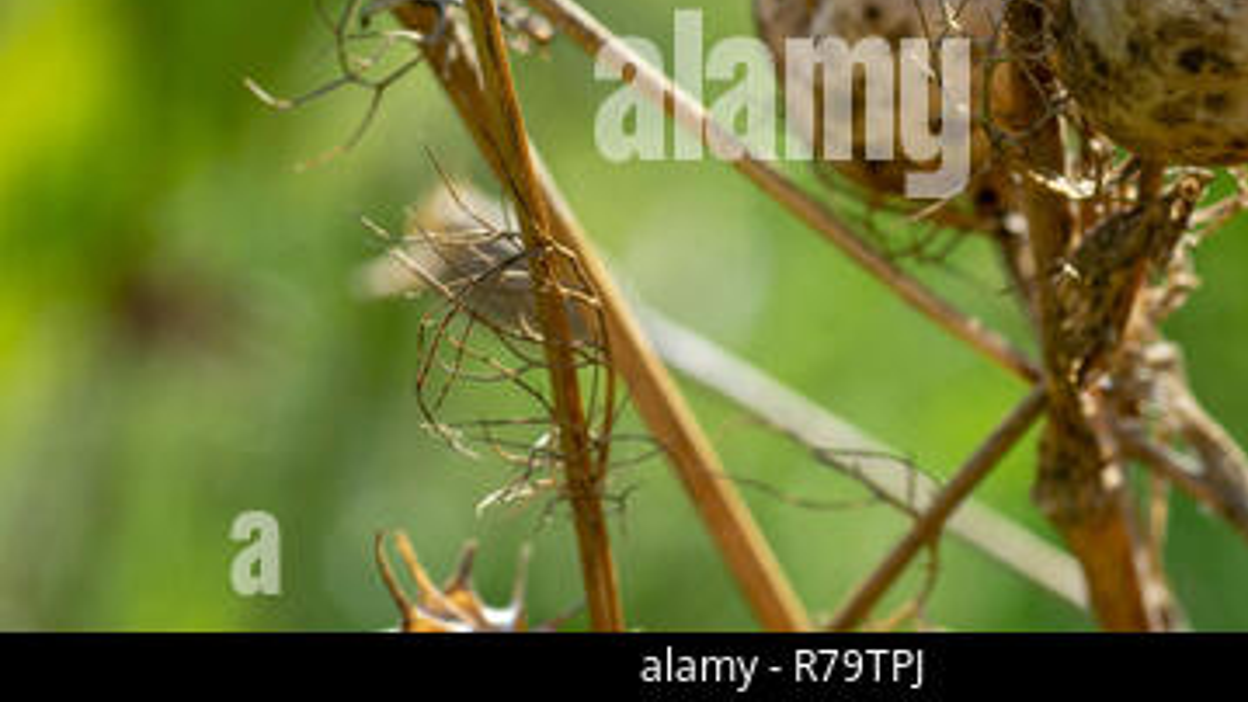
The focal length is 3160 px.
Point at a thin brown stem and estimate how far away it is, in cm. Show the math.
Pixel: (683, 436)
Edge pixels: (540, 165), (790, 630)
Size in the image = √((790 - 540)² + (630 - 165)²) = 528 px
Actual size ≈ 2.7 cm
Distance from the camera = focal length · actual size / size in the image = 3160 · 2.7 / 528 = 16.2 cm
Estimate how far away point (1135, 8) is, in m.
0.14
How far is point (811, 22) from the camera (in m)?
0.17
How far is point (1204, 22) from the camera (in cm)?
13.7
